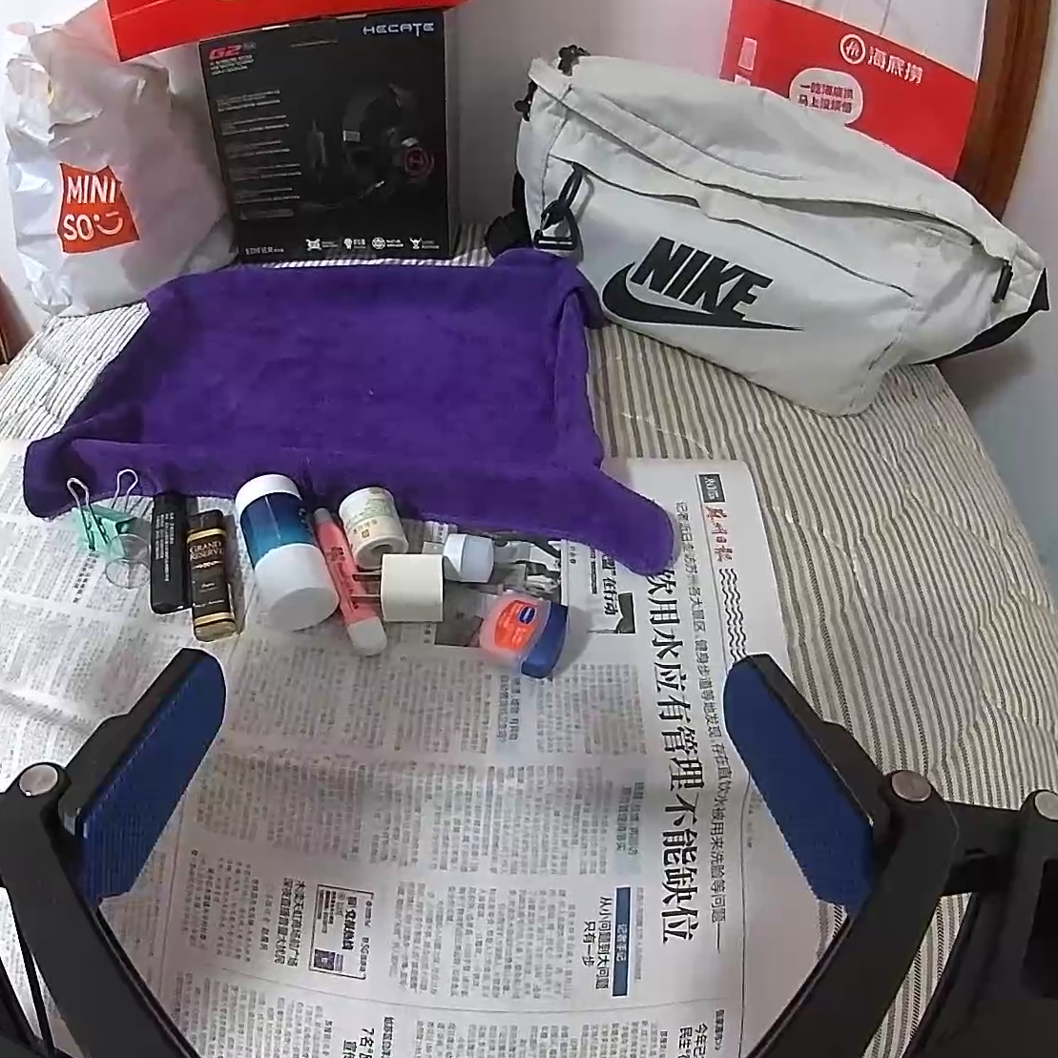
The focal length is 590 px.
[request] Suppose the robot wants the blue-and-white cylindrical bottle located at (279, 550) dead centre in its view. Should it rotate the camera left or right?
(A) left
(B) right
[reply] A
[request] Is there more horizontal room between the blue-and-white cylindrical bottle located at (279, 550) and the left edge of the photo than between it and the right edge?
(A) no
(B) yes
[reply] A
